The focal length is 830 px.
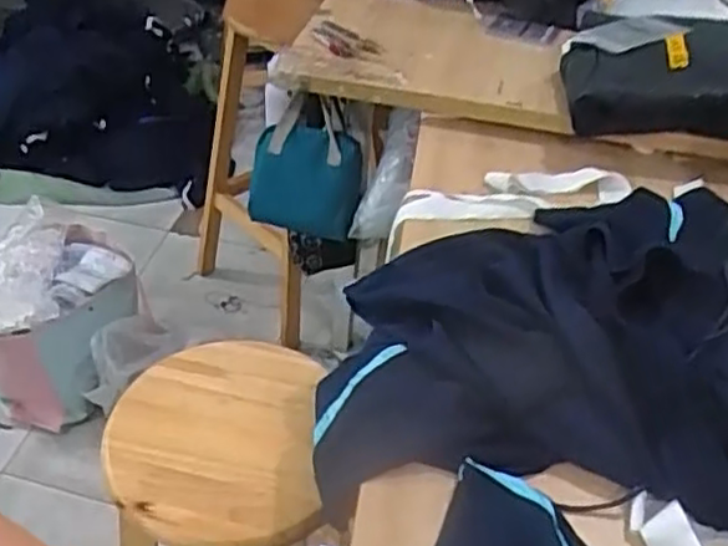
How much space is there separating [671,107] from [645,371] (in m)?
0.44

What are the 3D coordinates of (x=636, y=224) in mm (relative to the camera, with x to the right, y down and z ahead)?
(287, -51, 911)

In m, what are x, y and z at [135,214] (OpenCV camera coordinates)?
(-0.644, -0.165, 2.304)

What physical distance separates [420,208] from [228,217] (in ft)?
3.32

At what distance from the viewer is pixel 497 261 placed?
900mm

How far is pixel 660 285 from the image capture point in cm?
77.9

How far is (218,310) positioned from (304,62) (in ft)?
2.86

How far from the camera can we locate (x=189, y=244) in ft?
7.20

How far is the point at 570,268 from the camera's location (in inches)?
34.40

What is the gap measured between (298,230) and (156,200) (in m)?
0.92

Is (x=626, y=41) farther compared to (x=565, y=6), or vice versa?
(x=565, y=6)

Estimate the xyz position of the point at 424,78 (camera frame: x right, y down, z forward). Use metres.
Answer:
(0.088, -0.286, 1.247)

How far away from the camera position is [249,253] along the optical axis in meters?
2.09

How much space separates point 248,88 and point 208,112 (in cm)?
16.1

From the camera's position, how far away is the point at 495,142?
1126 mm

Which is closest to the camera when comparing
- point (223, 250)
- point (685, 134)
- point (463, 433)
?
point (463, 433)

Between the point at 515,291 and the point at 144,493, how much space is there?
1.453ft

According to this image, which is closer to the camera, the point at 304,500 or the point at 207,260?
the point at 304,500

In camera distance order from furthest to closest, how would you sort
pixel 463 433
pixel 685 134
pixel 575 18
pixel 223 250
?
pixel 223 250, pixel 575 18, pixel 685 134, pixel 463 433

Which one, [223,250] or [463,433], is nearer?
[463,433]

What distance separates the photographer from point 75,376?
5.237ft

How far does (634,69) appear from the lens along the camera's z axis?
112.1cm

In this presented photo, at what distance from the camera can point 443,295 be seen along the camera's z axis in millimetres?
855
